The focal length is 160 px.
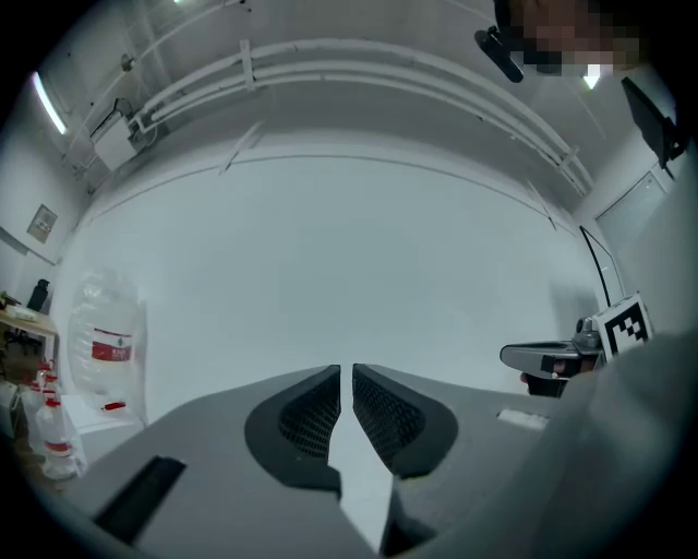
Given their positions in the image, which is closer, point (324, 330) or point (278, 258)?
point (324, 330)

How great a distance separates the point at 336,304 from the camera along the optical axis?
47.7 cm

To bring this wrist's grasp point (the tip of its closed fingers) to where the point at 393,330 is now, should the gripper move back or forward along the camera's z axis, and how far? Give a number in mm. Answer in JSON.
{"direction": "forward", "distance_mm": 346}

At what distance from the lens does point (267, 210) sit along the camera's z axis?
1.972ft

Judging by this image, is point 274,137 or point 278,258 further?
point 274,137

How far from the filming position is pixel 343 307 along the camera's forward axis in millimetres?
474

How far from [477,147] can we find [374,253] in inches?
76.69

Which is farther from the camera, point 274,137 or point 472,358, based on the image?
point 274,137

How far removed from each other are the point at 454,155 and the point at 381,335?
150.5 centimetres

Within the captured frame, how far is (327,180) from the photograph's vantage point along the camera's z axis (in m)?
0.689

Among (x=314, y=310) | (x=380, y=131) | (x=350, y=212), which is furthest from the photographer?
(x=380, y=131)

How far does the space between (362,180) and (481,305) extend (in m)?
0.727

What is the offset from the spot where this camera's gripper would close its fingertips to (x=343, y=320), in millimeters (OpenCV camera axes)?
(-25, 62, 350)

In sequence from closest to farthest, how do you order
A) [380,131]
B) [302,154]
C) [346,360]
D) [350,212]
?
[346,360] < [350,212] < [302,154] < [380,131]

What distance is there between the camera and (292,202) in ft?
2.043

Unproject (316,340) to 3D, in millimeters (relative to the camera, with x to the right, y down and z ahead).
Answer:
(-88, 166, 434)

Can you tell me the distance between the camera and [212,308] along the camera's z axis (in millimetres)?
439

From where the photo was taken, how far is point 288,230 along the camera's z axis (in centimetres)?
56.6

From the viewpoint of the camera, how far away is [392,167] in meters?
0.776

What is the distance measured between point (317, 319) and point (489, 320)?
1.958 feet

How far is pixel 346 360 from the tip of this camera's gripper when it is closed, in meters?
0.350

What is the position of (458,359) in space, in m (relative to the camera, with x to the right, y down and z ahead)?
(0.342, 0.249, 0.429)

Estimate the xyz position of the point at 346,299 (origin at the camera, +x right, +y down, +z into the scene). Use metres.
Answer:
(-0.008, 0.059, 0.483)

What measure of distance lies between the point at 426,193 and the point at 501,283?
0.531m

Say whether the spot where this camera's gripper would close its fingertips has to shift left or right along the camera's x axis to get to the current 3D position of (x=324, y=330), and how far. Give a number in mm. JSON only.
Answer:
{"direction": "left", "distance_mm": 76}

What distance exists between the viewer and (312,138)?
928 millimetres

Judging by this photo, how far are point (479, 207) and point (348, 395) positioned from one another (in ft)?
3.459
